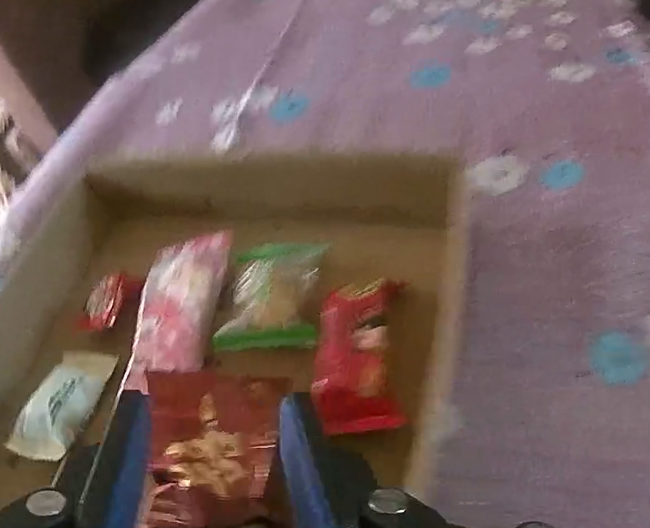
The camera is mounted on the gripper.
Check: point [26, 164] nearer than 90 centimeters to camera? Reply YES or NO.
NO
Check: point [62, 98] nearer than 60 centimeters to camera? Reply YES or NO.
NO
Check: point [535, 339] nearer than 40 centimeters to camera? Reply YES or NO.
YES
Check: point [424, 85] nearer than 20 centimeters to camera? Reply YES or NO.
NO
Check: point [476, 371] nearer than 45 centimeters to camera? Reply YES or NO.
YES
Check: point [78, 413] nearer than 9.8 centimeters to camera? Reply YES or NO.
NO
